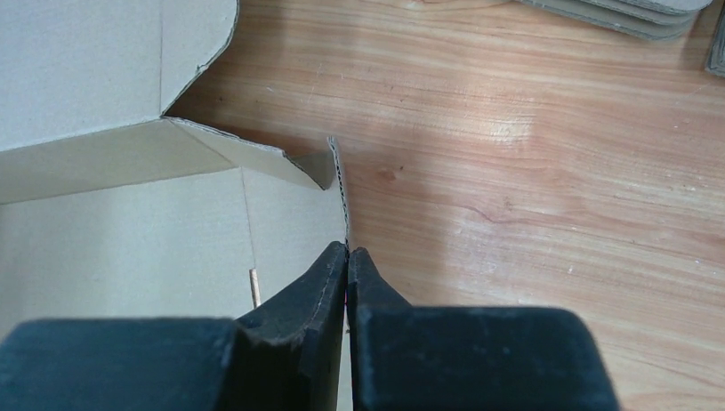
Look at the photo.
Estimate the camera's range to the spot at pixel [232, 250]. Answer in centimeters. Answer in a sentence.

From where the picture was taken, the spot at pixel [232, 250] is about 21.9 centimeters away.

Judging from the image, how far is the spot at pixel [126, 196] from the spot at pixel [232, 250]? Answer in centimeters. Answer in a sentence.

The direct distance between the spot at pixel [126, 196] and the spot at pixel [232, 250] works out to 7.8 centimeters.

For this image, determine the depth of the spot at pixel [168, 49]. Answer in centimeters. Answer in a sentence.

The depth of the spot at pixel [168, 49] is 15.8 centimeters.

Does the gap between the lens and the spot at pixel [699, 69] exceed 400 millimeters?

No

